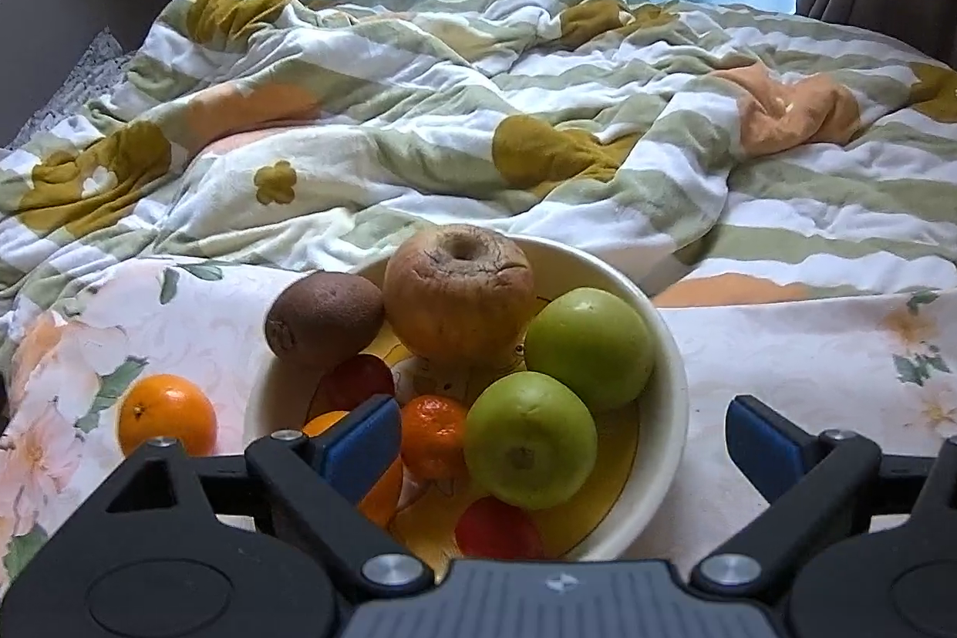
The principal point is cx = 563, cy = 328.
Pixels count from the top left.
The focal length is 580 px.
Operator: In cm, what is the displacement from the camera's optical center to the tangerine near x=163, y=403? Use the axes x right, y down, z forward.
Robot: (-19.2, 6.6, 22.5)
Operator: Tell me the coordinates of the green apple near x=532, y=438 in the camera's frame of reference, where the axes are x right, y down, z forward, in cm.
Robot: (-0.9, 6.0, 19.6)
